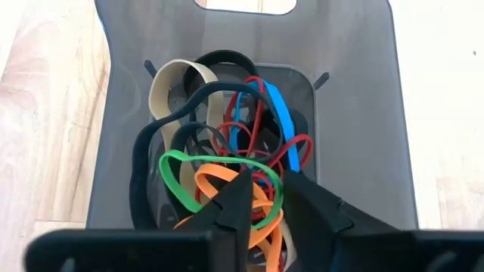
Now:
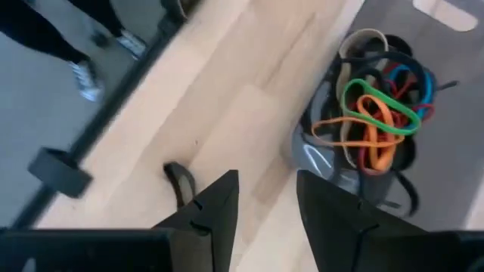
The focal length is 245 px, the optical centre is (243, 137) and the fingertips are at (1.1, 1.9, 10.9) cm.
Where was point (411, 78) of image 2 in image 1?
[260, 108]
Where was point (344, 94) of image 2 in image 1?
[173, 181]
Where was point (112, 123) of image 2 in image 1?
out of view
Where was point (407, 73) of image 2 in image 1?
[250, 101]
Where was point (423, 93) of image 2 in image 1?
[279, 127]
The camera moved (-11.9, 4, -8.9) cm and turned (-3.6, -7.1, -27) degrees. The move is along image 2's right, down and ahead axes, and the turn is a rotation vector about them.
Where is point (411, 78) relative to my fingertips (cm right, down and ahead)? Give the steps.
Same point in image 1: (260, 108)
Lens distortion: small
Without the rotation = (260, 108) rotated by (3.6, 7.1, 27) degrees = (305, 110)
Disparity in x = 305 - 411 = -106 px
Pixels from centre = 305 - 243 = 62 px
Depth = (focal length × move right - pixels from centre × move ahead) / disparity = (245 × (-11.9) - 62 × (-8.9)) / (-106) = (-2915.5 - (-551.8)) / (-106) = -2363.7 / (-106) = 22.3 cm
Right of the camera ≈ 15.5 cm
Down from the camera ≈ -5.4 cm
From the fingertips = (right, down, depth) - fingertips = (15.5, -5.4, 22.3) - (1.1, 1.9, 10.9) = (14.4, -7.3, 11.4) cm
Between the fingers? no
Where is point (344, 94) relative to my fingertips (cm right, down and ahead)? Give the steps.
Same point in image 1: (173, 181)
Lens distortion: small
Without the rotation = (173, 181) rotated by (3.6, 7.1, 27) degrees = (196, 136)
Disparity in x = 196 - 344 = -148 px
Pixels from centre = 196 - 243 = -47 px
Depth = (focal length × move right - pixels from centre × move ahead) / disparity = (245 × (-11.9) - (-47) × (-8.9)) / (-148) = (-2915.5 - 418.3) / (-148) = -3333.8 / (-148) = 22.5 cm
Right of the camera = (x - centre x) × depth / focal length = (344 - 243) × 22.5 / 245 = 9.3 cm
Down from the camera = (y - centre y) × depth / focal length = (94 - 137) × 22.5 / 245 = -3.9 cm
From the fingertips = (right, down, depth) - fingertips = (9.3, -3.9, 22.5) - (1.1, 1.9, 10.9) = (8.2, -5.8, 11.6) cm
Between the fingers? no
